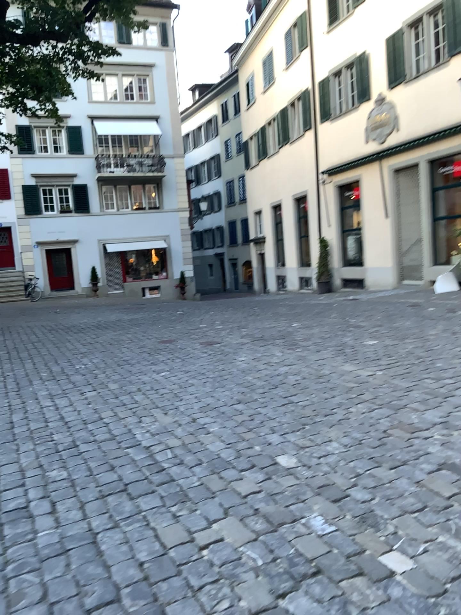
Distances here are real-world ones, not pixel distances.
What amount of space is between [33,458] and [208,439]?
1140 millimetres

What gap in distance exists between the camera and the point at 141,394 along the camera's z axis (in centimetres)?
463

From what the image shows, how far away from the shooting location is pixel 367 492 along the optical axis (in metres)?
2.61

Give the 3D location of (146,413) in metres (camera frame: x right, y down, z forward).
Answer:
(-0.66, 0.90, 4.08)

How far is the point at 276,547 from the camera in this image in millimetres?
2188

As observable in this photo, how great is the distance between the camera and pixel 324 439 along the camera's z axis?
3.34 metres

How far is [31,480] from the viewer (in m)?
3.00

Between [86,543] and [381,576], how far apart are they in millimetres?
1285

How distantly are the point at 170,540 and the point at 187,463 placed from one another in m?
0.80

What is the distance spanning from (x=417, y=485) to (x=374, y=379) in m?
2.06

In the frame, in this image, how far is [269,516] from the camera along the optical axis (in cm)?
244

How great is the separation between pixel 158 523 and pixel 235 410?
1.65 m

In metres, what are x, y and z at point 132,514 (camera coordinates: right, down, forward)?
(-0.48, 1.06, 2.54)

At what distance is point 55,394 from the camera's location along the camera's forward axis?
15.5 feet

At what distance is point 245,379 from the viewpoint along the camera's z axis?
4.97m

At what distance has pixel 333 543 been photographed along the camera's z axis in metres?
2.19

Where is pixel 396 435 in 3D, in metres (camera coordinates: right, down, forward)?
(1.09, 0.87, 3.34)
